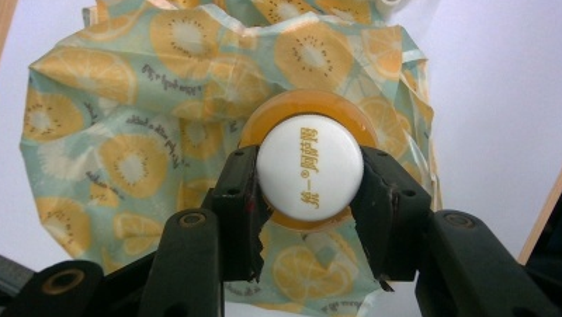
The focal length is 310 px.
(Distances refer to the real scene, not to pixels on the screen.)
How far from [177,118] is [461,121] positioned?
8.86 inches

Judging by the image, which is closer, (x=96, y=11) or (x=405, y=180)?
(x=405, y=180)

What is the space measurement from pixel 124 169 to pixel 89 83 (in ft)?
0.191

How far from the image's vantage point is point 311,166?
0.090 m

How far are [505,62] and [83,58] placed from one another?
302 millimetres

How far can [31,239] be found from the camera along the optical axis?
0.953 feet

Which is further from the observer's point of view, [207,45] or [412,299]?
[412,299]

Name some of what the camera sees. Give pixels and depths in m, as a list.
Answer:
- white cap (309, 174): 0.091 m

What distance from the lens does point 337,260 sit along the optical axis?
0.581 ft

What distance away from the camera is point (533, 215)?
24.7 cm

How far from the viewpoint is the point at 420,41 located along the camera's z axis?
0.818 ft

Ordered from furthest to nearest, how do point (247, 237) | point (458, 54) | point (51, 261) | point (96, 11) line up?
1. point (51, 261)
2. point (458, 54)
3. point (96, 11)
4. point (247, 237)

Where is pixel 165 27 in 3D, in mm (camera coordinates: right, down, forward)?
(-70, -80, 183)

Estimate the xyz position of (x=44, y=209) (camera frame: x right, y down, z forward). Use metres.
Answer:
(-0.151, 0.033, 0.190)

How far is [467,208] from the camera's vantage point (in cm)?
25.2

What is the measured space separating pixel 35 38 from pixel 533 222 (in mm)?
469

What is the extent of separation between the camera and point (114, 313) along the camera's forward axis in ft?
0.202

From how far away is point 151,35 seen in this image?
0.183 m
